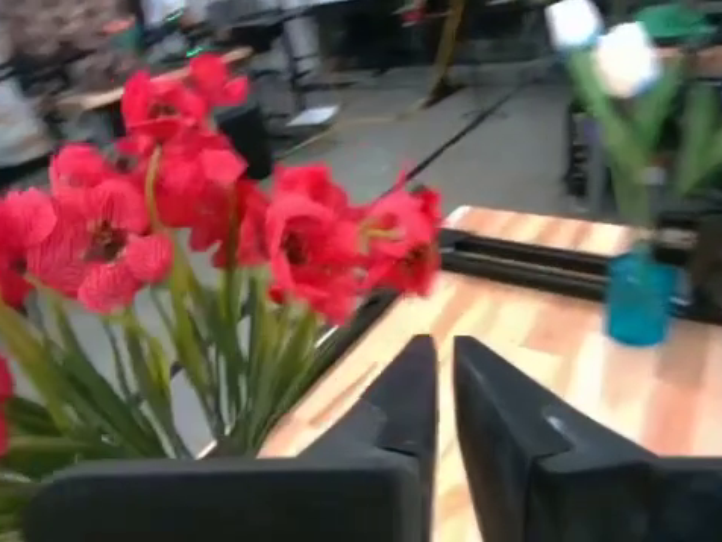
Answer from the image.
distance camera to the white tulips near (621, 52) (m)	0.31
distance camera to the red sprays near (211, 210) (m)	0.17
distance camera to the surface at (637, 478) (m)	0.04
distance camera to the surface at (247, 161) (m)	3.58
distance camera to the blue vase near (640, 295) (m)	0.47
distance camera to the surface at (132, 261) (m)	0.14
